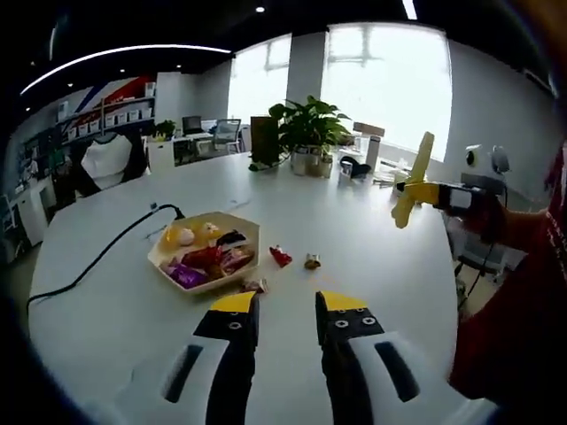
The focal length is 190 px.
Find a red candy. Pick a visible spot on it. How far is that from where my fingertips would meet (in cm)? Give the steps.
Where the fingertips would meet: at (285, 282), depth ≈ 12.4 cm
Red candy: at (280, 257), depth ≈ 31.5 cm
Ahead = object depth − fingertip depth = 31.5 − 12.4 = 19.1 cm
Right of the fingertips ≈ -1.3 cm
Down from the fingertips ≈ 3.1 cm
Straight-line distance = √(ahead² + right² + down²) = √(19.1² + (-1.3)² + 3.1²) = 19.4 cm
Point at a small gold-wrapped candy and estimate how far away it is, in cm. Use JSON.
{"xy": [313, 262], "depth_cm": 30.8}
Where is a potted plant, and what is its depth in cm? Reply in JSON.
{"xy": [306, 133], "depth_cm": 75.4}
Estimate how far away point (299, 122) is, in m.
0.745
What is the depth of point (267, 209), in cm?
49.7
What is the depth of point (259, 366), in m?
0.153
